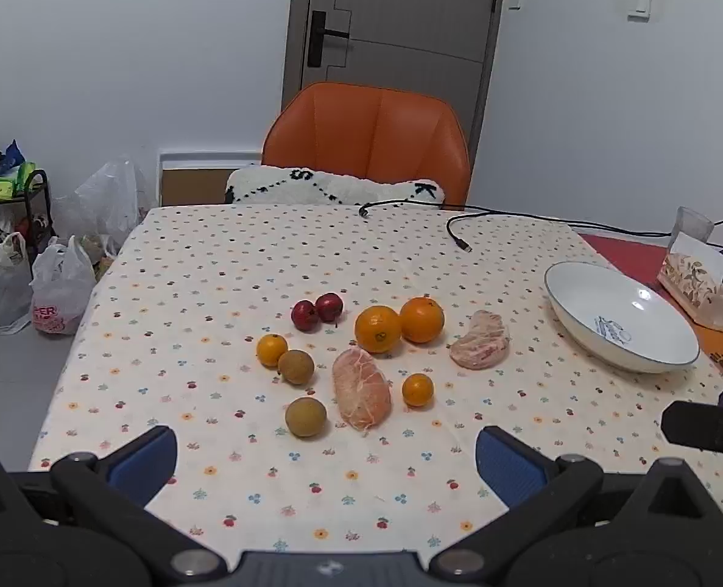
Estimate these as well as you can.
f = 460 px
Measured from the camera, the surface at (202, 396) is 30.8 centimetres away.
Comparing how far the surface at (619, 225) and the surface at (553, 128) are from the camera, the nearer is the surface at (619, 225).
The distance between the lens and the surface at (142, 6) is 132.6 centimetres.
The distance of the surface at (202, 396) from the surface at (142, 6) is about 170.9 centimetres.
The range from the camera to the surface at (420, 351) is 39.4 centimetres.
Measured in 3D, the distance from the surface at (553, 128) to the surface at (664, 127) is 50.7 centimetres.
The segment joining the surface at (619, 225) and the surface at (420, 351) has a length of 109.9 centimetres.
